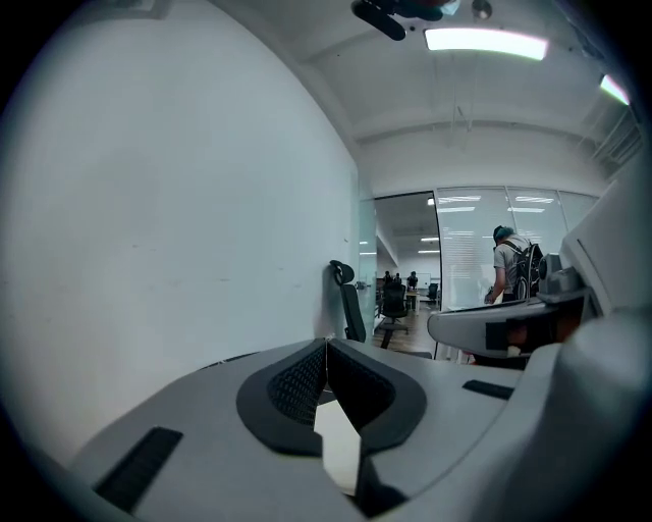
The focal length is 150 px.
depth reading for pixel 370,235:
1.983 m
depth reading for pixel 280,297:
0.708 m
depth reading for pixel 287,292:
0.752 m
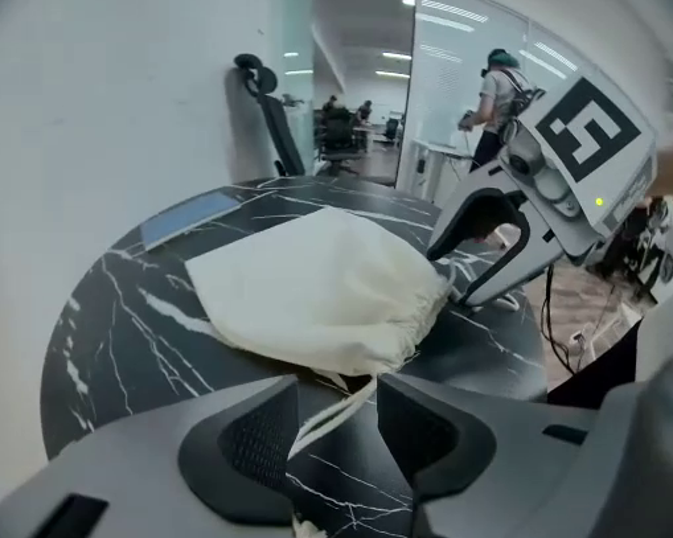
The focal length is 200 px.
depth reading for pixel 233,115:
0.686 m
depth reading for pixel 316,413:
0.130 m
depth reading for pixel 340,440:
0.115 m
